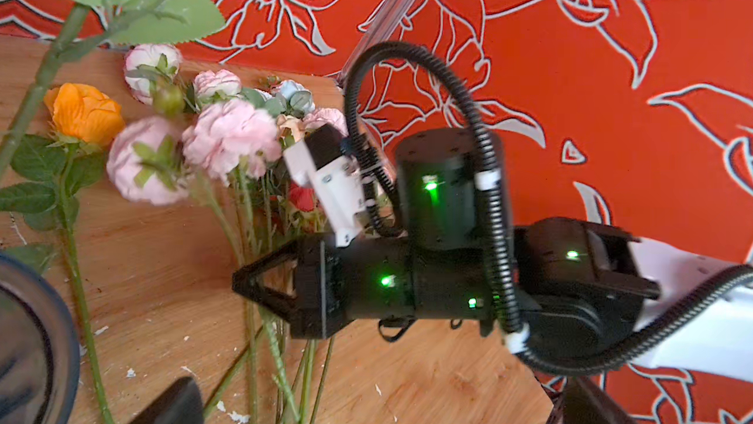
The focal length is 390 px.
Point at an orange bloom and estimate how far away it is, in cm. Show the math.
Pixel: (87, 119)
Endpoints: (76, 137), (92, 86)
Apparent span = sqrt((92 - 76)**2 + (137 - 86)**2) = 53 px
Real span ~ 5.3 cm
Distance = focal length * real span / apparent span = 390 * 5.3 / 53 = 39.0 cm
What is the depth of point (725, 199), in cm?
53.7
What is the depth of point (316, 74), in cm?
86.2
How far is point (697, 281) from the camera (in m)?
0.232
